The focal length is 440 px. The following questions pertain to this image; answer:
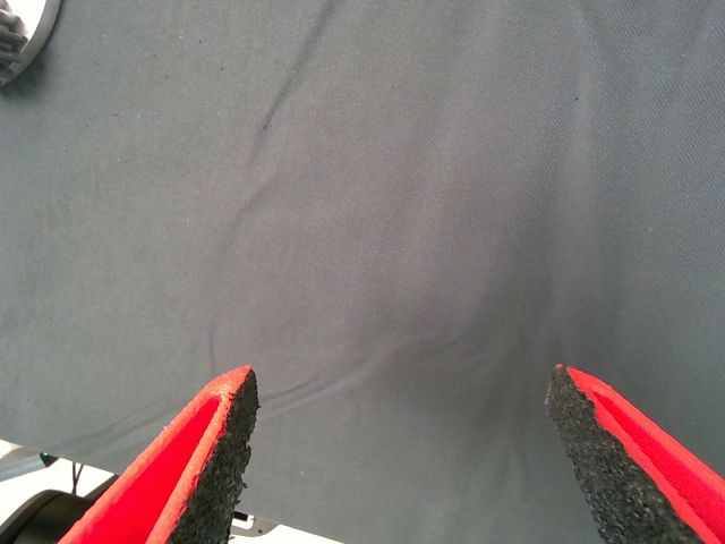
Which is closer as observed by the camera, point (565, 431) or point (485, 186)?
point (565, 431)

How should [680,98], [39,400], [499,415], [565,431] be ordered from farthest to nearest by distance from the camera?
[39,400]
[499,415]
[680,98]
[565,431]

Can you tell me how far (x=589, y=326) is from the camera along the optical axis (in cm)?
20.4

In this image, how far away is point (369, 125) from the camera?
0.625 ft

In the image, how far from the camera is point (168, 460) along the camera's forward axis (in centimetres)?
7.0

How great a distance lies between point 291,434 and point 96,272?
0.131 m

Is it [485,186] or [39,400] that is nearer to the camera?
[485,186]

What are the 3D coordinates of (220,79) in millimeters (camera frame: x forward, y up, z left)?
(191, 88, 64)

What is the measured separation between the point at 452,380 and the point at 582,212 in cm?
9.9

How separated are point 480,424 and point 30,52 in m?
0.271

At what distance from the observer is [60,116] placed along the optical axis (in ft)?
0.660

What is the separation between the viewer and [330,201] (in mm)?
201

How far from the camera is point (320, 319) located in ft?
0.709

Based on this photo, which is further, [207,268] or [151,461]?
[207,268]

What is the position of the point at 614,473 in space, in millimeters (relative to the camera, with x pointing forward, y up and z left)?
(75, -33, -43)

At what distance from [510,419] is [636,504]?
0.157 meters

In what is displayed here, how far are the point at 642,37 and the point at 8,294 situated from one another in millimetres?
322

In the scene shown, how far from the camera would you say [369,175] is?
0.196 m

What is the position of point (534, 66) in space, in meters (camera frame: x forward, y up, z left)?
(0.179, 0.088, -0.070)

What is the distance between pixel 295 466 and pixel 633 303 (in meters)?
0.190

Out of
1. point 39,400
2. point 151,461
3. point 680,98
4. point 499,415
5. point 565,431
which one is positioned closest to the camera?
point 151,461

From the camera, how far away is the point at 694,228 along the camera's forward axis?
0.189 metres

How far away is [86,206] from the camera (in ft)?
0.692
